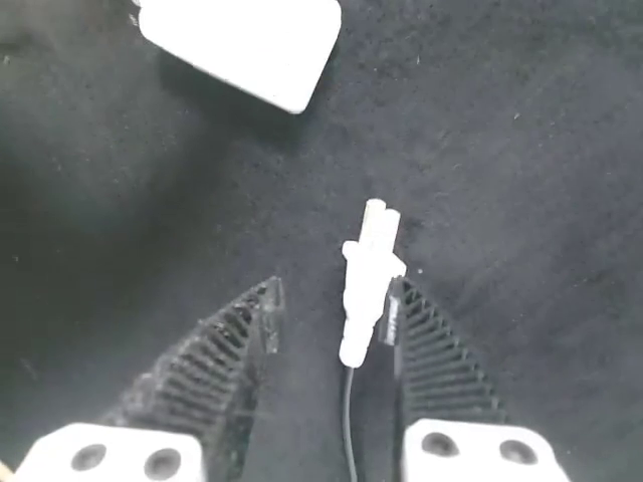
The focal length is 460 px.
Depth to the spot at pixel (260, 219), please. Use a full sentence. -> The depth of the spot at pixel (260, 219) is 5.9 inches.
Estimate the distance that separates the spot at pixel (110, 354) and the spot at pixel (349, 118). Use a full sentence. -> distance from the spot at pixel (110, 354) to the spot at pixel (349, 118) is roughly 4.4 inches
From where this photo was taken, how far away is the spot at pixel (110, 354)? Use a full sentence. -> From where the picture was taken, the spot at pixel (110, 354) is about 6.1 inches away.
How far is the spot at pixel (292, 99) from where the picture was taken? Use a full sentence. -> Looking through the camera, the spot at pixel (292, 99) is about 5.0 inches away.
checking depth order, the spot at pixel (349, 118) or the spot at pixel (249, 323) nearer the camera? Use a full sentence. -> From the camera's viewpoint, the closer of the spot at pixel (349, 118) and the spot at pixel (249, 323) is the spot at pixel (249, 323).
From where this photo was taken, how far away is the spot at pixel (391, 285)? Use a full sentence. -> From the viewpoint of this photo, the spot at pixel (391, 285) is 5.4 inches away.
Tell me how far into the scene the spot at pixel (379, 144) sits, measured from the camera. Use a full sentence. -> Judging by eye, the spot at pixel (379, 144) is 5.7 inches from the camera.
